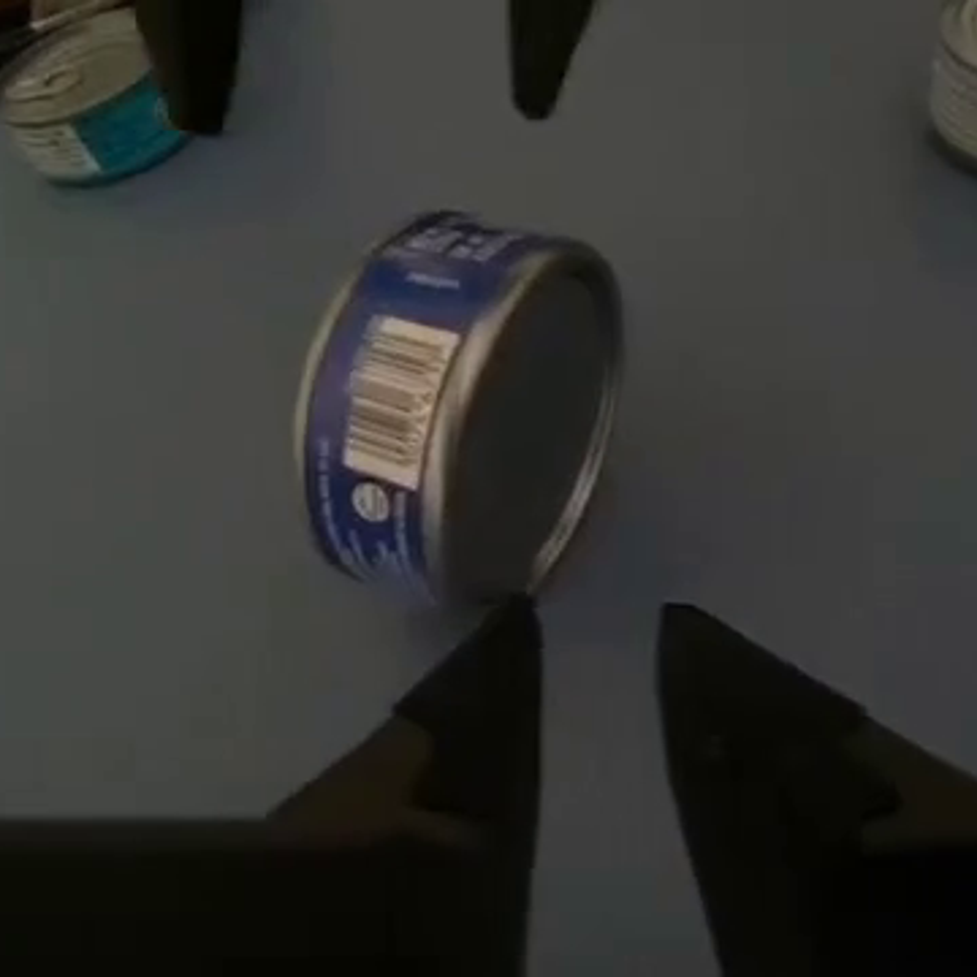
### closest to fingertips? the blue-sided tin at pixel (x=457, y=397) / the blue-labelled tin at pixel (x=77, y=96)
The blue-sided tin.

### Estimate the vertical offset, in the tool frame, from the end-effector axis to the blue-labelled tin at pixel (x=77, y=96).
8.8 cm up.

